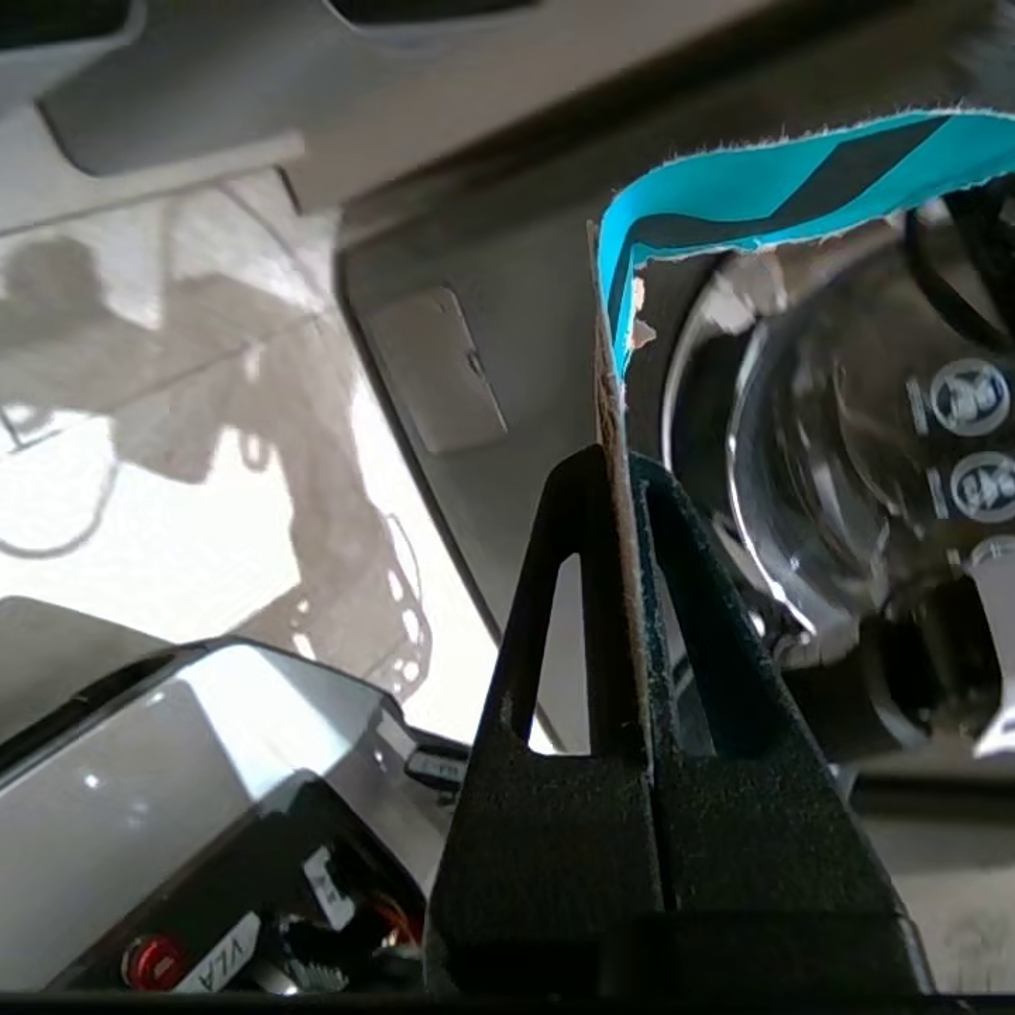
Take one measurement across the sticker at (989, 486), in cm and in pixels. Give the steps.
Actual size ≈ 5.2 cm
Edge pixels: (989, 453), (989, 523)
Size in the image = 523 - 453 = 70 px
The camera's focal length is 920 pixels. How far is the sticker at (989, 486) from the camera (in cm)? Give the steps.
Distance from the camera = focal length * actual size / size in the image = 920 * 5.2 / 70 = 68.3 cm
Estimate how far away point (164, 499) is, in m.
0.807
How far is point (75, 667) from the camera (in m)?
0.724
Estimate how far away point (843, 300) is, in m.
0.685
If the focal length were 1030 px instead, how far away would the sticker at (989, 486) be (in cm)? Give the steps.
Distance from the camera = focal length * actual size / size in the image = 1030 * 5.2 / 70 = 76.5 cm
